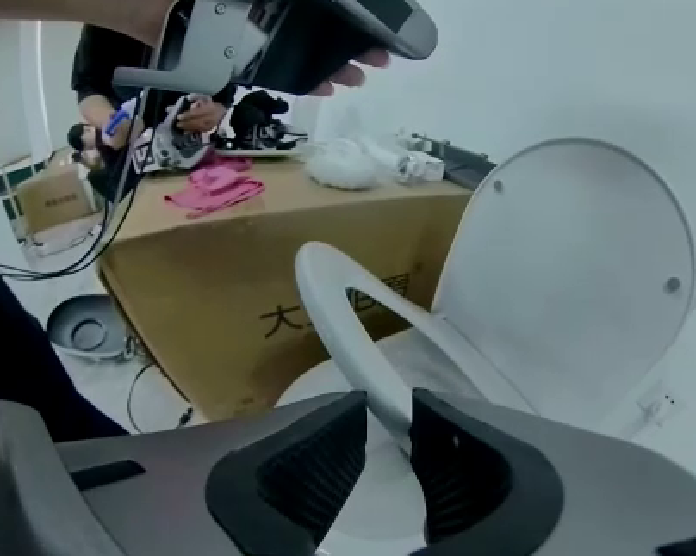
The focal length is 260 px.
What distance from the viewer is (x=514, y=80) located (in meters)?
0.427

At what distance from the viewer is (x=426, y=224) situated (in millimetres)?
511

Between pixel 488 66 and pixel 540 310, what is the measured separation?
0.608m

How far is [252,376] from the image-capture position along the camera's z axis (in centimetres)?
55.8

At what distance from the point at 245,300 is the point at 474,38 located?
83.1 cm

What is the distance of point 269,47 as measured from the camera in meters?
0.125

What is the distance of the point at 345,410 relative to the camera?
93 millimetres

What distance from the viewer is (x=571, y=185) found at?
24.0 cm

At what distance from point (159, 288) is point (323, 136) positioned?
5.031 feet

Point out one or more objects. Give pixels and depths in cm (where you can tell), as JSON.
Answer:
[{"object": "round white lid", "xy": [583, 259], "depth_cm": 24.2}, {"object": "bowl", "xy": [310, 384]}, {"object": "toilet seat", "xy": [340, 303]}]

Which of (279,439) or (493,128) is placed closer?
(279,439)

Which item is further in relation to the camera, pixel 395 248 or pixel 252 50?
pixel 395 248

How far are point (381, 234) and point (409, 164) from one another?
0.690 ft

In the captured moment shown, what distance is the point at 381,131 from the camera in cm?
96.9

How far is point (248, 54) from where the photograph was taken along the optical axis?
0.103 metres

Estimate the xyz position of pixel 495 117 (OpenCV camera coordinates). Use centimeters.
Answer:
(35.0, -39.5, 50.6)

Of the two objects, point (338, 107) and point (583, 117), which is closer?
point (583, 117)

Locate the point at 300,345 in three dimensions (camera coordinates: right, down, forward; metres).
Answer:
(-0.105, 0.147, 0.565)
